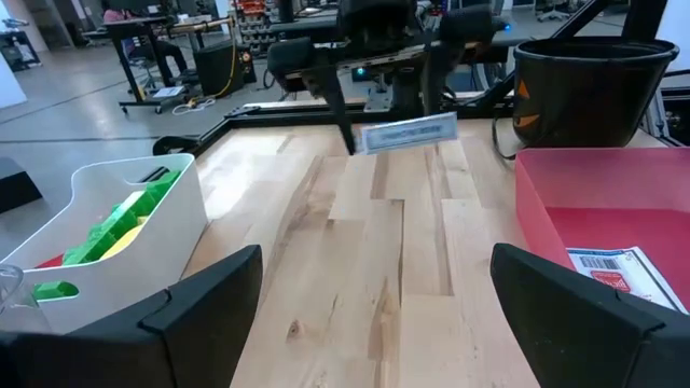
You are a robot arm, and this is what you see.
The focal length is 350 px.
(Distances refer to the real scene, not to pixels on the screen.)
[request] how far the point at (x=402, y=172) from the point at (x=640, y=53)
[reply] Measured in 3D, the distance from the point at (x=402, y=172) to the point at (x=640, y=53) is 34.8 centimeters.
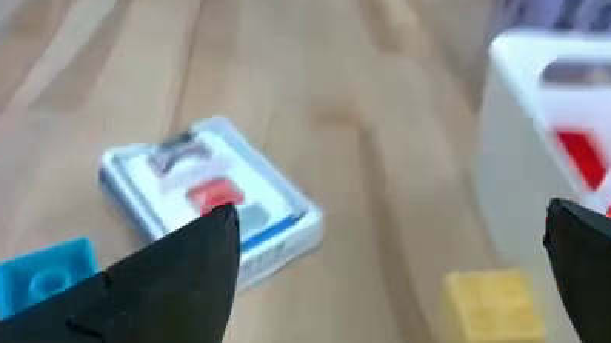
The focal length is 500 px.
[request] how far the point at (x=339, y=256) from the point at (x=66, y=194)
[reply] Measured in 3D, the distance from the point at (x=339, y=256) to the point at (x=66, y=194) is 13.8 centimeters.
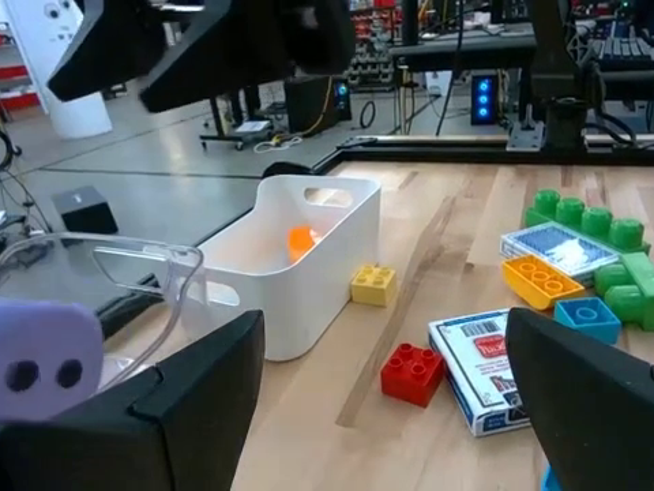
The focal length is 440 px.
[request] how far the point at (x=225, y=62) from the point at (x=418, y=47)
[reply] Measured in 3D, the distance from the point at (x=225, y=62) to the point at (x=418, y=47) is 108.0 centimeters.
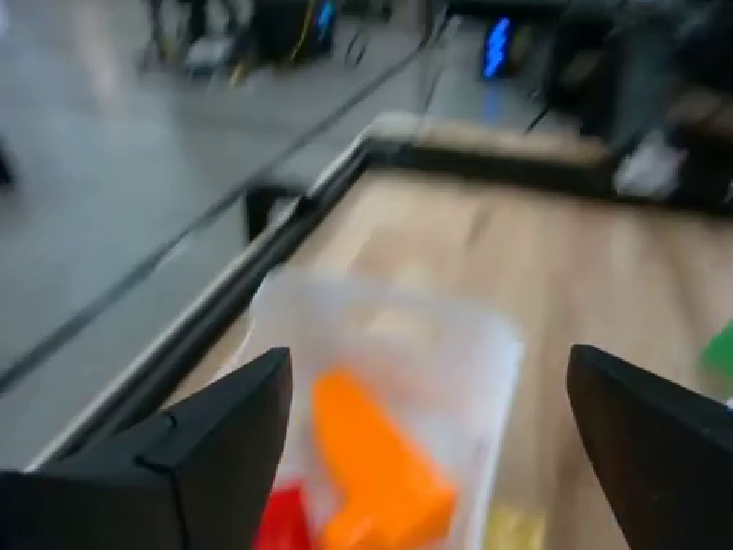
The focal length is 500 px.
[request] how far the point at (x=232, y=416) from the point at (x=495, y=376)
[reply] Measured in 3D, the distance from the point at (x=232, y=416) to the point at (x=495, y=376) is 18.4 centimeters.
